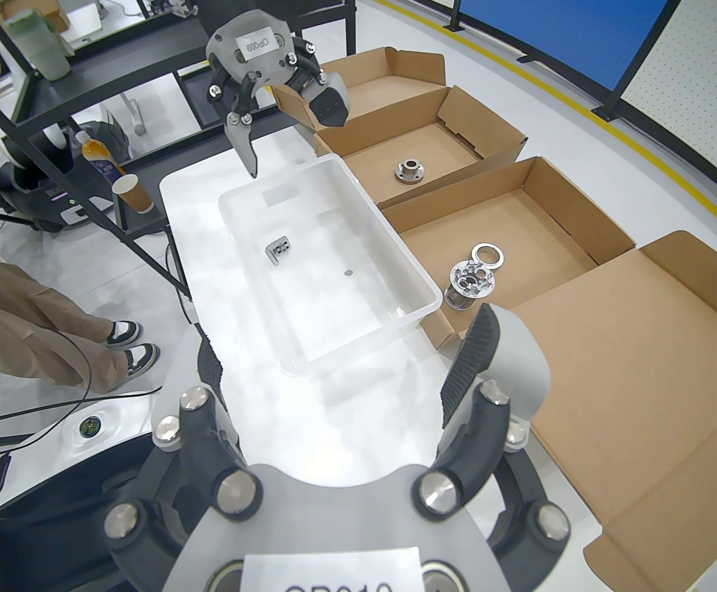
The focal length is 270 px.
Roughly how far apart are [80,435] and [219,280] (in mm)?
498

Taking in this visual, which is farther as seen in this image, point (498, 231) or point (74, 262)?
point (74, 262)

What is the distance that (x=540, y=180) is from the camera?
0.456 m

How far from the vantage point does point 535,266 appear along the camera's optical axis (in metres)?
0.418

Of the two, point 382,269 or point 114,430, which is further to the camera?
point 114,430

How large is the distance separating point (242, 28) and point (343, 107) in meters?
0.114

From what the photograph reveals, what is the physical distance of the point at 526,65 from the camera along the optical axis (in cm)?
187.1

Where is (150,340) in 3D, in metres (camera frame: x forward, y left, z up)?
(1.082, 0.819, -0.185)

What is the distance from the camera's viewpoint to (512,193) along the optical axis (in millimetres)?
497

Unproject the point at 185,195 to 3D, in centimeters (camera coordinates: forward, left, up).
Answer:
(54.3, 34.2, 20.5)

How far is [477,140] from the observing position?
21.04 inches

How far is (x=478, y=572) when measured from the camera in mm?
45

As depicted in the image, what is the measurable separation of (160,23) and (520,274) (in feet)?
3.465

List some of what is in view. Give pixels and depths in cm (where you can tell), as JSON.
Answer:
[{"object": "ring", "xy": [487, 253]}, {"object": "small metal bracket", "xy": [279, 250], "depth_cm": 44.6}, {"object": "clear plastic tray", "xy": [416, 312]}, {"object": "paper cup", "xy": [134, 190], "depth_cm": 90.6}, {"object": "flanged bushing", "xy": [410, 170], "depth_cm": 50.9}, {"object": "bottle", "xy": [102, 158], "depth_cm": 84.4}]

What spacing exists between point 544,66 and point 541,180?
2.358 metres

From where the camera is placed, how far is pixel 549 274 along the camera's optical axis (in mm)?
410

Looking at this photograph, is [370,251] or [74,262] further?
[74,262]

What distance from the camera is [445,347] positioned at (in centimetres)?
35.7
